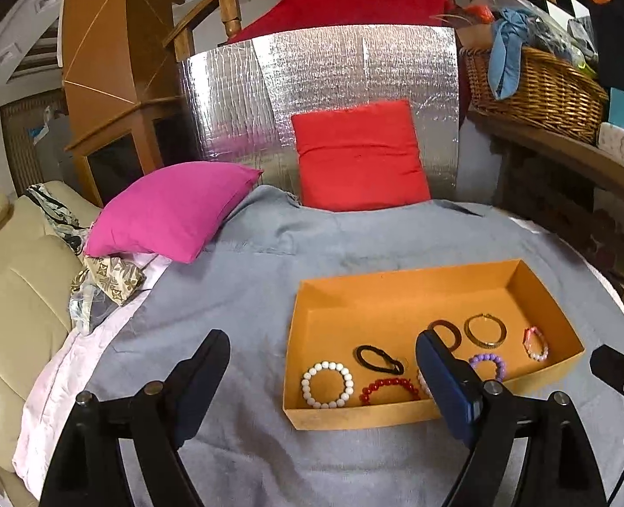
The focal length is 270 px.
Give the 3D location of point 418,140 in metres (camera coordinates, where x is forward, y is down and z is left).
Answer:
(0.865, -0.415, -0.386)

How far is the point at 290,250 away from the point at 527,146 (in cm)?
71.1

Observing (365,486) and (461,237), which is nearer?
(365,486)

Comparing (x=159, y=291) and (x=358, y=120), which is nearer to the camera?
(x=159, y=291)

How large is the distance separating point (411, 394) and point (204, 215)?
1.512 feet

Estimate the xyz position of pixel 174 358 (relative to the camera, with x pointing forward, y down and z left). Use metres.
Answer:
(0.359, 0.162, 0.218)

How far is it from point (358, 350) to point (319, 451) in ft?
0.44

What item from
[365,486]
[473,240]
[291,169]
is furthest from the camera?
[291,169]

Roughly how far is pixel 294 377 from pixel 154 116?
0.90 m

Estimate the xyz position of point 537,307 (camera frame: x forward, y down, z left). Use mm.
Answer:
(288, 77, -334)

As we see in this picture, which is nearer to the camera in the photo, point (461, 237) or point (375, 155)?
point (461, 237)

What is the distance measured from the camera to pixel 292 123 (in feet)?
2.80

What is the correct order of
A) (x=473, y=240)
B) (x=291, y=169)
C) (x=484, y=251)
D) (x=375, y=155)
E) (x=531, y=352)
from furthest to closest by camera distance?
(x=291, y=169)
(x=375, y=155)
(x=473, y=240)
(x=484, y=251)
(x=531, y=352)

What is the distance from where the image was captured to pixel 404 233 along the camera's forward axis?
564 millimetres

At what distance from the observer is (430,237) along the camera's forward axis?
0.54 m

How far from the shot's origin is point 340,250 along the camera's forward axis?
1.786 ft

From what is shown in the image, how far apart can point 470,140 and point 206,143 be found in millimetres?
1014

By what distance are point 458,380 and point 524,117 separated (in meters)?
0.72

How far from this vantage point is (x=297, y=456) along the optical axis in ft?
0.74

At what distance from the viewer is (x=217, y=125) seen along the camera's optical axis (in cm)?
86.4

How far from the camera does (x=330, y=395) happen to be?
11.05 inches

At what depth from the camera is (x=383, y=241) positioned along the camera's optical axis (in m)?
0.55

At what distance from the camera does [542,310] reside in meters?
0.28
